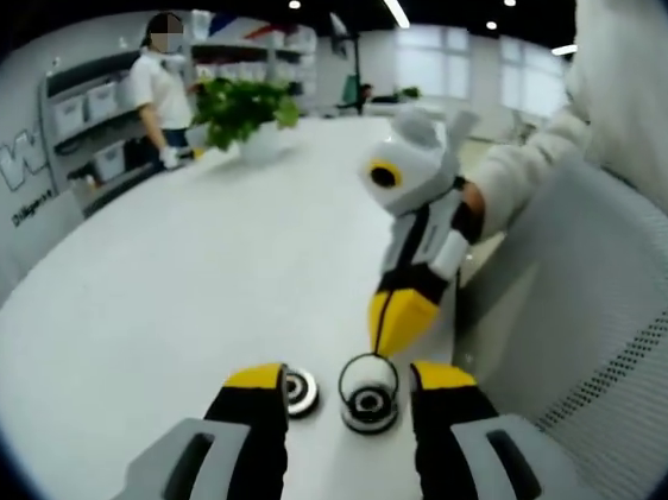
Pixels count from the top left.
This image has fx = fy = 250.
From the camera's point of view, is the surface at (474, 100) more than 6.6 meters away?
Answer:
No.
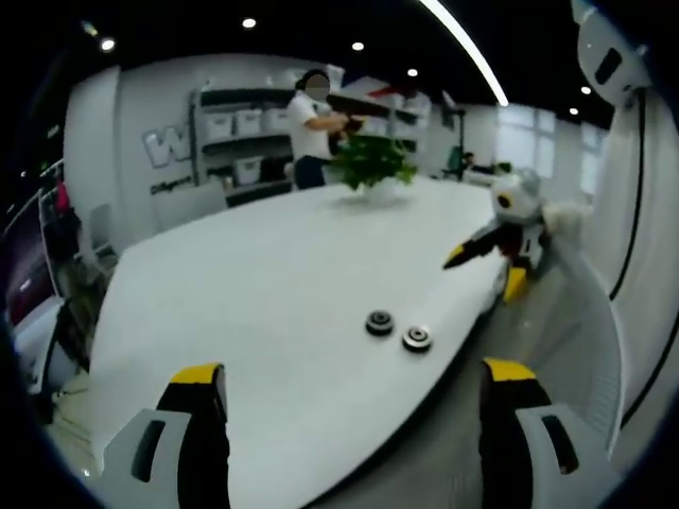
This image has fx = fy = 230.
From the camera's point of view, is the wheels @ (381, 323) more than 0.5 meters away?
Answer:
No.
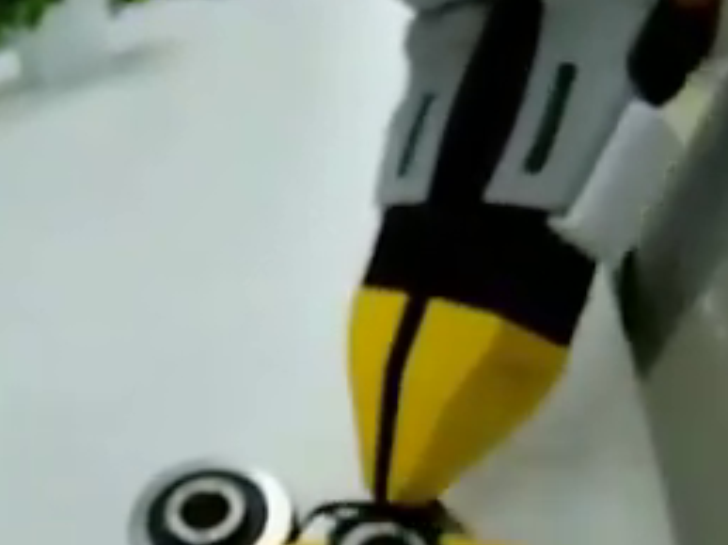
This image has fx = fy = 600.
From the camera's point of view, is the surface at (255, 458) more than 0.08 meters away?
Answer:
Yes.
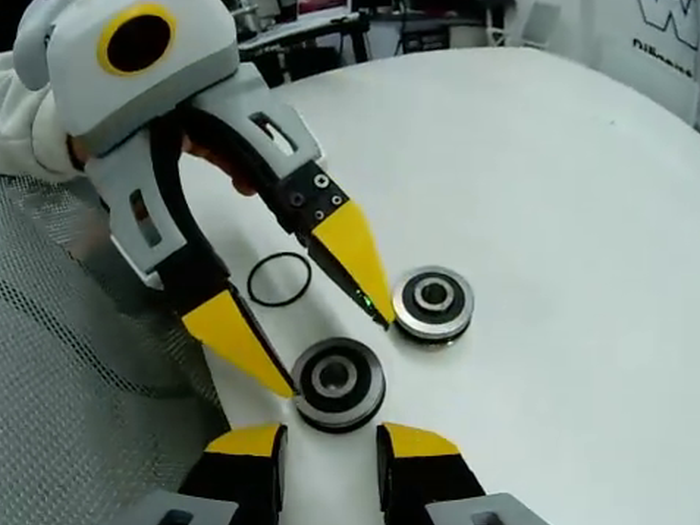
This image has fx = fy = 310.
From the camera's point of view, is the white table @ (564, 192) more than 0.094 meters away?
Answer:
Yes.
